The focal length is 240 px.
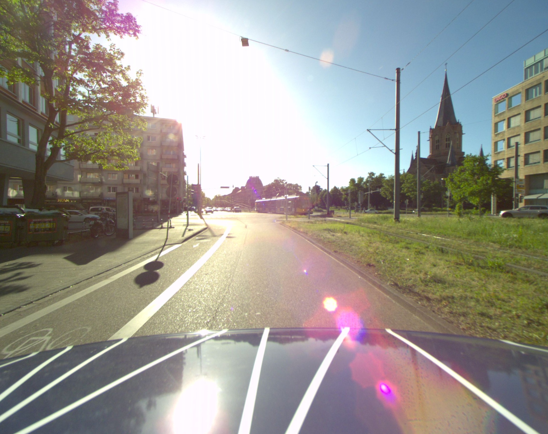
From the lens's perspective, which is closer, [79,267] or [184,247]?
[79,267]

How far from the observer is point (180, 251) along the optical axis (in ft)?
30.7

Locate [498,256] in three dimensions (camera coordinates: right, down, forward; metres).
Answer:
(7.06, 1.24, 7.69)

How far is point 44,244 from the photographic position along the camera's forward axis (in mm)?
9075

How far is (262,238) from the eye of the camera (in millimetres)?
12266

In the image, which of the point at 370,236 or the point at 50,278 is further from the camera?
the point at 370,236

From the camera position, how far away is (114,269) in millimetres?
6660

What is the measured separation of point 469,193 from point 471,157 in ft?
7.24

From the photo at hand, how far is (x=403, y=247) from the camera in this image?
918 cm

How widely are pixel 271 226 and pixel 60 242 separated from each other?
44.9 feet

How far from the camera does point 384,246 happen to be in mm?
9415

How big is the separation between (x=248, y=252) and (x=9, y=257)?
8.11 meters

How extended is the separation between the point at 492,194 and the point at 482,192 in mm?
924

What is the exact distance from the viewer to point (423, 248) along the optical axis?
819cm

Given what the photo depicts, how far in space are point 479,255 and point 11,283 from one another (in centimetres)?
1292

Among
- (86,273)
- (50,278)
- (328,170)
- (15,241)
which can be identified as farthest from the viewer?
(328,170)

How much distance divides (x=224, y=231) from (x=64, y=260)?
9.41m

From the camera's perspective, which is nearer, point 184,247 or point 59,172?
point 184,247

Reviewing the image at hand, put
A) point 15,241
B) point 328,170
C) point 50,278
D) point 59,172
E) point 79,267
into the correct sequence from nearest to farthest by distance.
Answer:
1. point 50,278
2. point 79,267
3. point 15,241
4. point 59,172
5. point 328,170

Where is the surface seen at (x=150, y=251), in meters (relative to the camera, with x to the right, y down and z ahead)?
(-4.84, 1.35, 9.15)

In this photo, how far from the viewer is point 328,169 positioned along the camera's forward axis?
32682mm

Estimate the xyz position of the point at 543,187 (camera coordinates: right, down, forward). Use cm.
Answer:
(4178, -461, 3769)

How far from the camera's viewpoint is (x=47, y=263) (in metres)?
7.04
